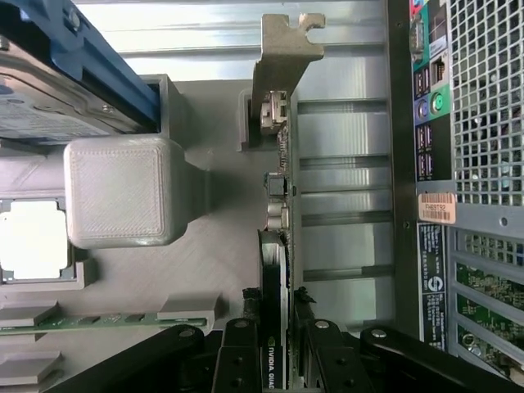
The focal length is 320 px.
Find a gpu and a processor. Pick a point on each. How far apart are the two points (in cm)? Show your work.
Gpu: pixel (274, 271), depth ≈ 13.9 cm
Processor: pixel (33, 246), depth ≈ 20.0 cm
Gap in the image plane ≈ 14.9 cm
Depth gap = 20.0 - 13.9 = 6.1 cm
Distance = sqrt(gap in the image plane^2 + depth gap^2) = sqrt(14.9^2 + 6.1^2) = 16.1 cm
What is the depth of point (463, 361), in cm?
8.3
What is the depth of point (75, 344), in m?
0.218
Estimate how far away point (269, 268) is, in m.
0.139
